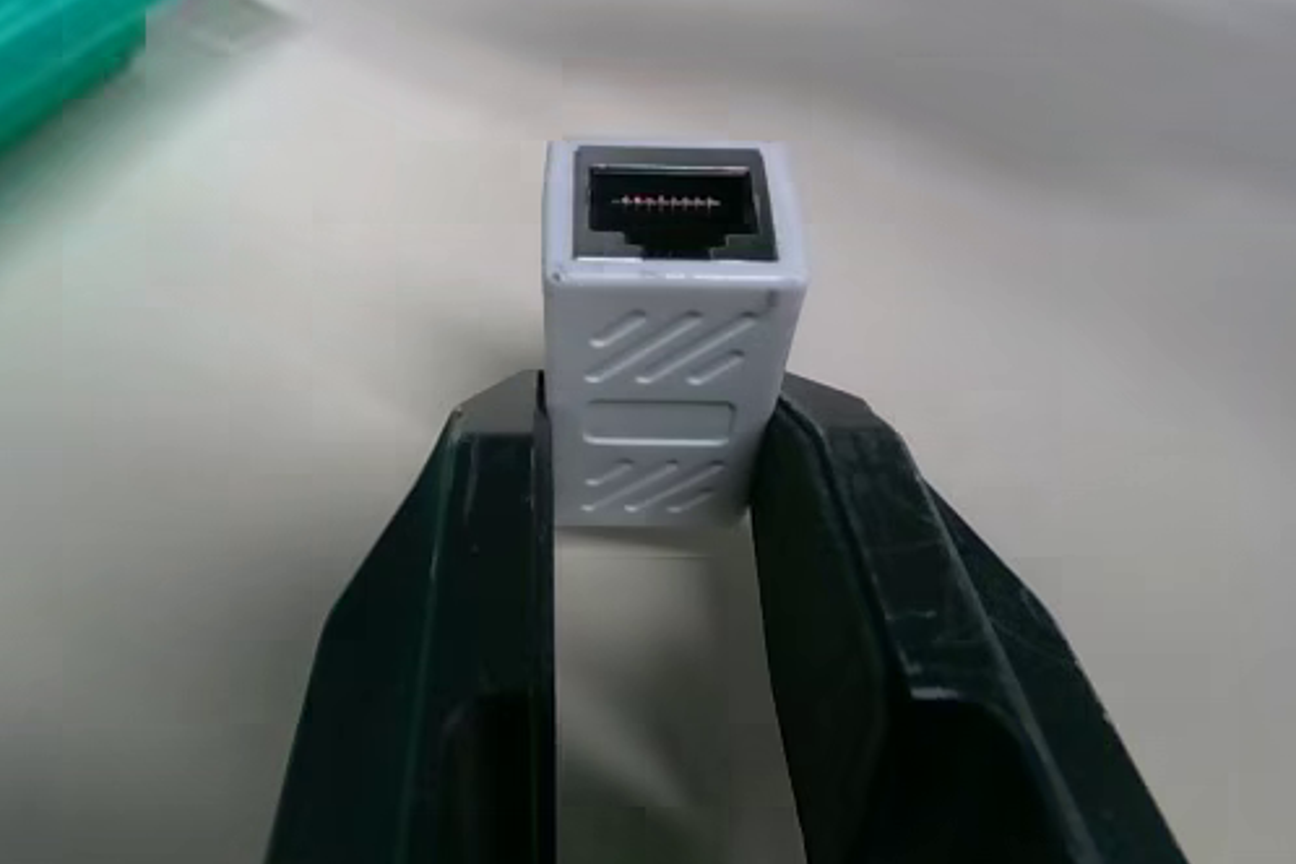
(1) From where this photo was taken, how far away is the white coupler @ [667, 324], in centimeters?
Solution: 8.2
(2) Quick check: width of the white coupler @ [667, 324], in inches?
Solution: 0.8
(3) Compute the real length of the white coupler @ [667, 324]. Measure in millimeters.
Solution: 36
